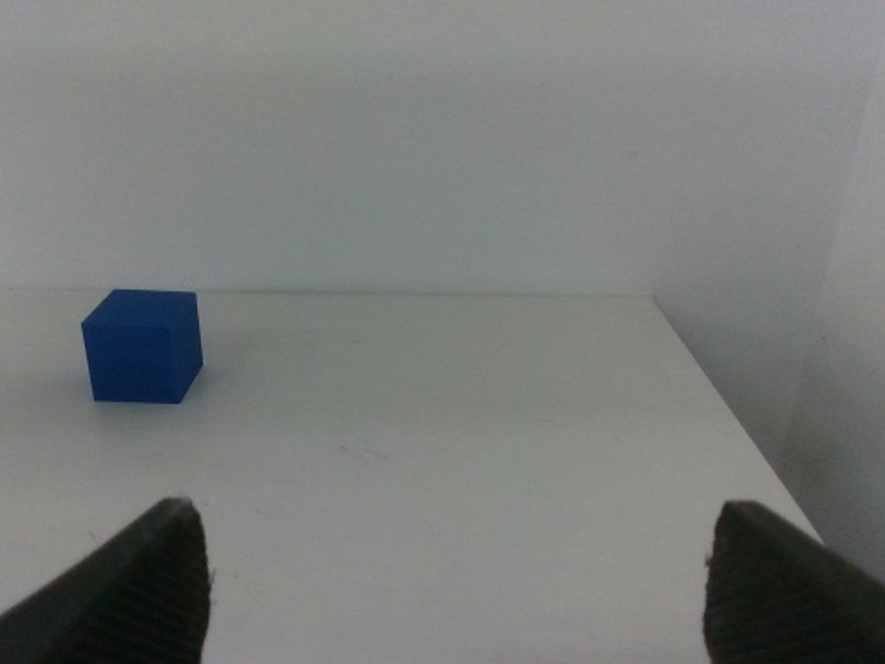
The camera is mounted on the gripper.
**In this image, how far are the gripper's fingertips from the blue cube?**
about 39.0 cm

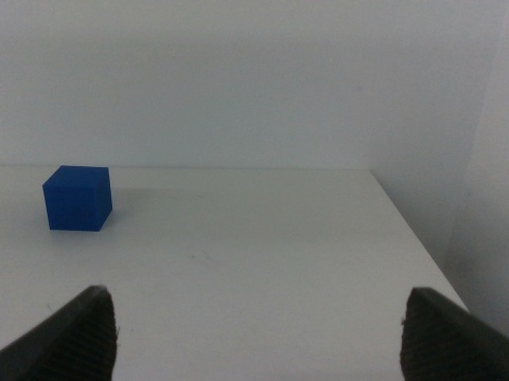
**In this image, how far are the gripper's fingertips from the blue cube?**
about 39.1 cm

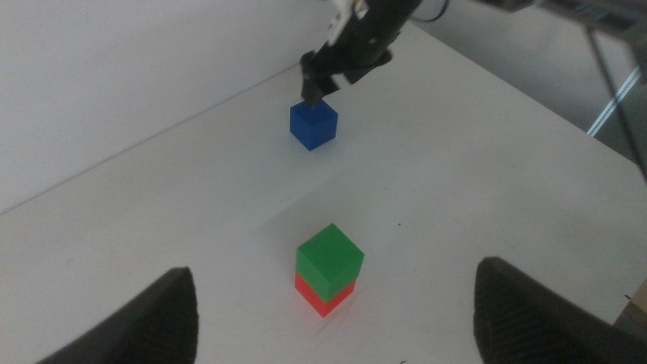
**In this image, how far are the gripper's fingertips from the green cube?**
about 36.4 cm

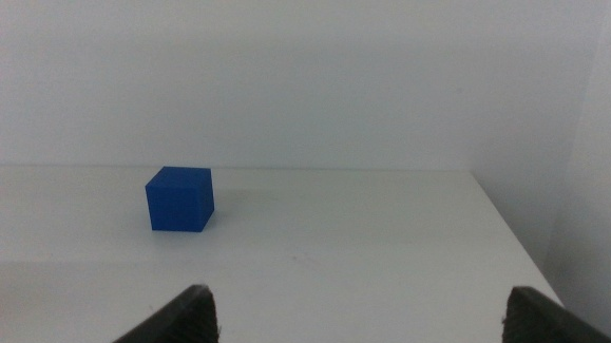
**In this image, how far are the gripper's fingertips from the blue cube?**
about 39.1 cm

